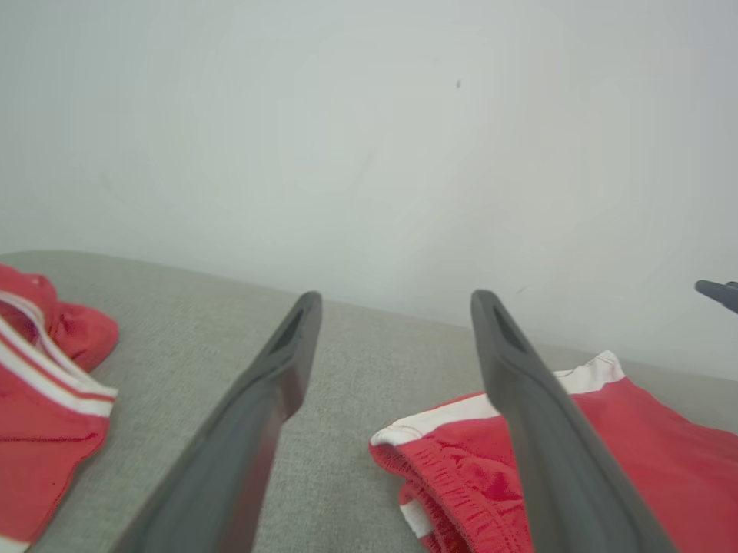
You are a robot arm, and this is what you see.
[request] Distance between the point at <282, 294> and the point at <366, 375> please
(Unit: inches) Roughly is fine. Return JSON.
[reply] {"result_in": 6}
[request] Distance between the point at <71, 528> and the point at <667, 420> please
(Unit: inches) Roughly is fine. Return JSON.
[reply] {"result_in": 17}
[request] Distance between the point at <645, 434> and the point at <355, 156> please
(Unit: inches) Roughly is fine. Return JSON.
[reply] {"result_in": 17}
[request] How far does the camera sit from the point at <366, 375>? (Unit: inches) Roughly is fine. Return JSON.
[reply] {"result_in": 12}
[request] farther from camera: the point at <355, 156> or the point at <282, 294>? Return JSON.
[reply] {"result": "point at <355, 156>"}
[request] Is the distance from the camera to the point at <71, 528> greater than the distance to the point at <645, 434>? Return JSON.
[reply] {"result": false}
